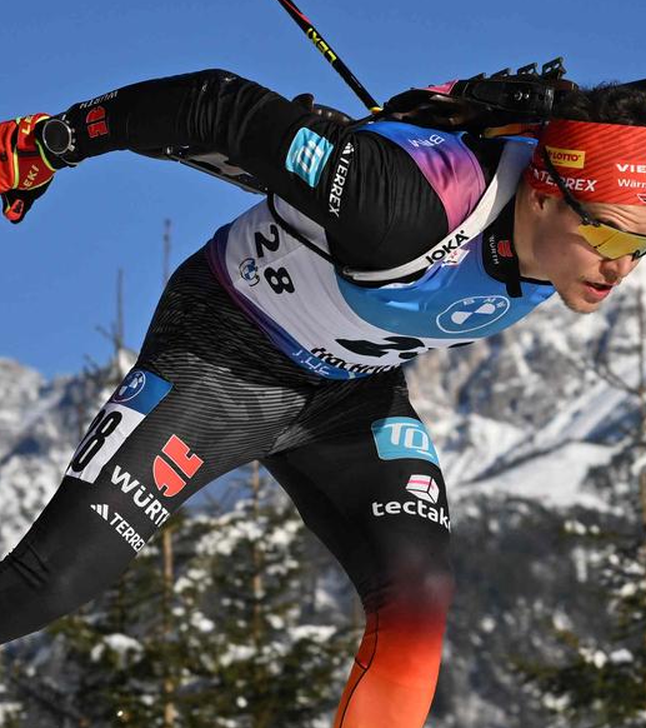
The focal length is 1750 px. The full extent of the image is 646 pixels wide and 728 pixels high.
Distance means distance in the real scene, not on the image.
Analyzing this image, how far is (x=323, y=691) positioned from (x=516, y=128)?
19.4 metres

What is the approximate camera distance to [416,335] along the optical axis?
11.7ft

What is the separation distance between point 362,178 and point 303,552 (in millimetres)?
21346

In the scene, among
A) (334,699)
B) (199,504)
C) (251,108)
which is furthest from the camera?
(199,504)

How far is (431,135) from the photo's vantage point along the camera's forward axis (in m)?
3.42

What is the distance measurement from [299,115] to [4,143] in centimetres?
67

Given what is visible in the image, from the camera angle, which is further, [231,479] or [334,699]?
[231,479]

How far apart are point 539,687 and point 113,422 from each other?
19.0 m

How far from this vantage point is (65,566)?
11.2ft

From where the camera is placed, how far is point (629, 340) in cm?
2908

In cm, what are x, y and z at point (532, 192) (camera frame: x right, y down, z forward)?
(40, -33, 341)

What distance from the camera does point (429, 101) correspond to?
142 inches

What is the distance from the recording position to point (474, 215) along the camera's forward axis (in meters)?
3.37

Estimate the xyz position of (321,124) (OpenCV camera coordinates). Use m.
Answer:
(0.00, -0.44, 3.27)

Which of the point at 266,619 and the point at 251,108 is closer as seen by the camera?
the point at 251,108

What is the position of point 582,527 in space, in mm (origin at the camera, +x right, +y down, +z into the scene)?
(3149, 1980, 21305)

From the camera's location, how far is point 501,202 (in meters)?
3.42

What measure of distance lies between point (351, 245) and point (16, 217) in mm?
749

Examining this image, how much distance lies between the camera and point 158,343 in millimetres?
3757

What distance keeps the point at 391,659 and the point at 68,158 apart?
122 centimetres

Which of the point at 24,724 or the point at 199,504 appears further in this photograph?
the point at 199,504

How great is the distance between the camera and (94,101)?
352cm

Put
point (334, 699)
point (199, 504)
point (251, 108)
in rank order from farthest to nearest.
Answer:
point (199, 504) → point (334, 699) → point (251, 108)
